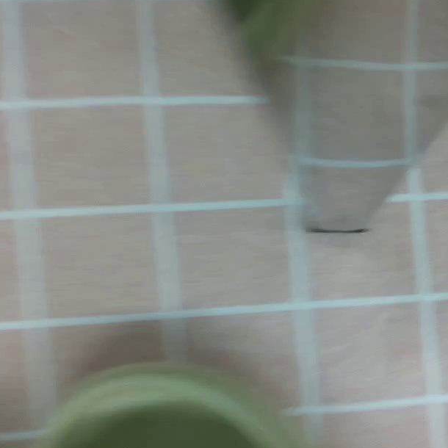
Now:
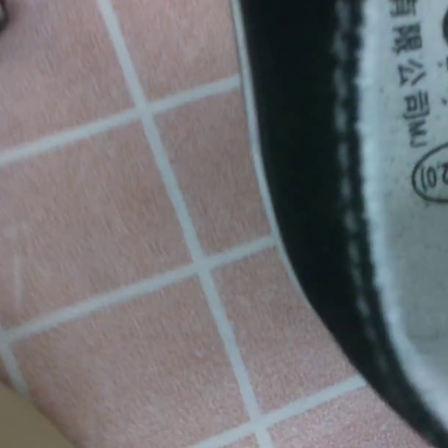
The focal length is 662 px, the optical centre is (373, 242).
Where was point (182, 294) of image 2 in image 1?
[413, 417]
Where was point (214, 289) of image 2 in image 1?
[433, 419]
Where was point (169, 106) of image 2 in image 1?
[439, 298]
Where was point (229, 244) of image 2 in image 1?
out of view
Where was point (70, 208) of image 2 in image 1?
[365, 346]
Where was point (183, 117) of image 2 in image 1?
[444, 308]
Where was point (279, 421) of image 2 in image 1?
out of view
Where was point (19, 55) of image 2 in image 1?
[362, 245]
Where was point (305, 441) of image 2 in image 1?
out of view
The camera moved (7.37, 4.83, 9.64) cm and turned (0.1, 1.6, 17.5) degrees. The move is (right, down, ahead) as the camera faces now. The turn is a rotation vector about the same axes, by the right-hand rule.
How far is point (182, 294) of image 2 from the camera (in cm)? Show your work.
Same point in image 1: (413, 417)
Lens distortion: small
With the camera's turn undone = (413, 417) rotated by (-0.1, -1.6, -17.5) degrees = (446, 401)
Disparity in x = 446 - 182 = 264 px
Pixels from centre = 446 - 373 = 73 px
Depth = (focal length * move right - pixels from centre * move ahead) / disparity = (662 * 7.37 - 73 * 9.64) / 264 = (4878.94 - 703.72) / 264 = 4175.22 / 264 = 15.8 cm
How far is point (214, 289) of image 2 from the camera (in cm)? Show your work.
Same point in image 1: (433, 419)
Lens distortion: small
With the camera's turn undone = (433, 419) rotated by (-0.1, -1.6, -17.5) degrees = (465, 396)
Disparity in x = 465 - 214 = 251 px
Pixels from centre = 465 - 373 = 92 px
Depth = (focal length * move right - pixels from centre * move ahead) / disparity = (662 * 7.37 - 92 * 9.64) / 251 = (4878.94 - 886.88) / 251 = 3992.06 / 251 = 15.9 cm
